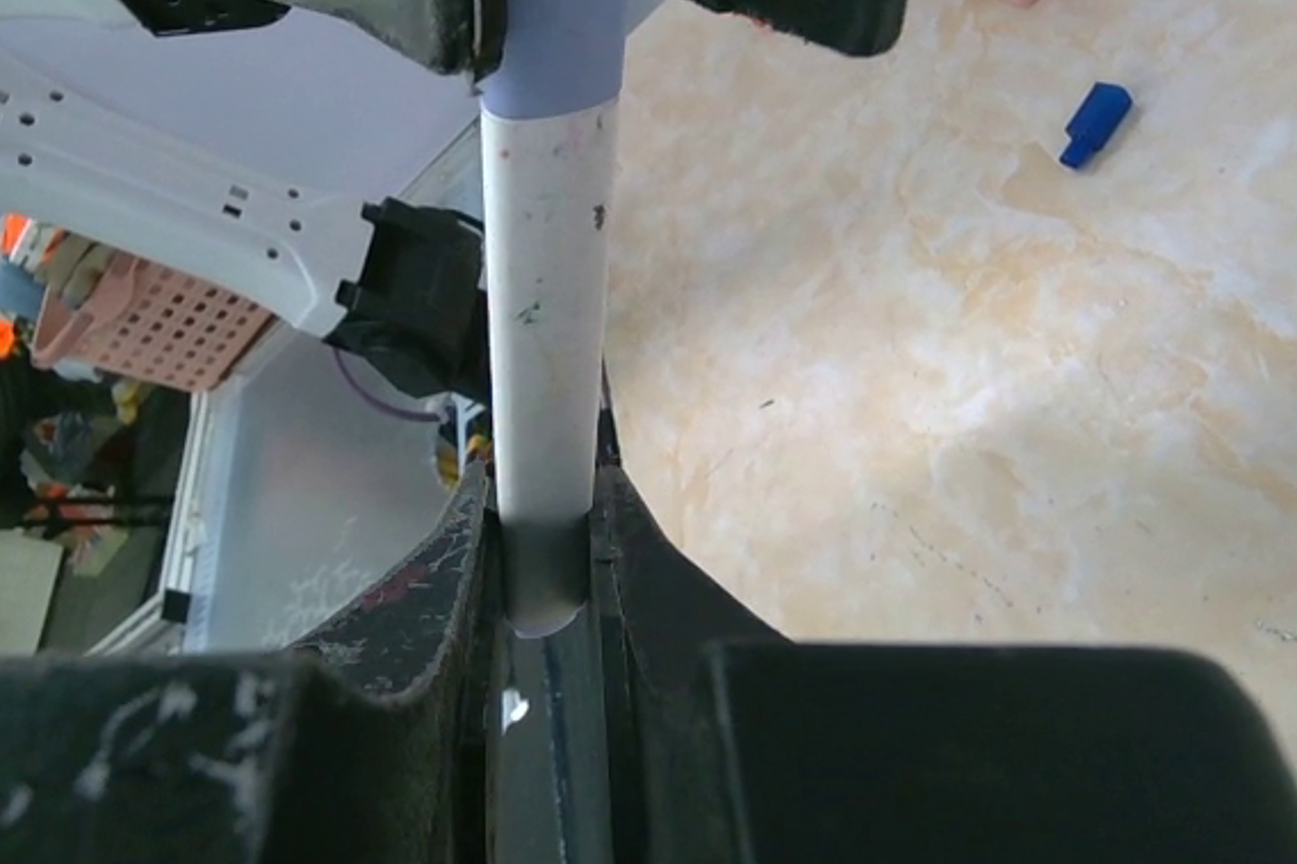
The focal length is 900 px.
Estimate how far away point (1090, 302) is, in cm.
33.5
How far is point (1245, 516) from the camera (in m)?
0.27
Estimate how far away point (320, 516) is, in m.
0.71
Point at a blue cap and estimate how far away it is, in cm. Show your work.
Location: (1102, 112)
Edges: (1066, 165), (1119, 86)
Size in pixels = √((1119 − 1066)² + (165 − 86)²) = 95 px
Real size ≈ 3.5 cm
Distance = focal length × real size ÷ size in pixels = 900 × 3.5 ÷ 95 = 33.2 cm
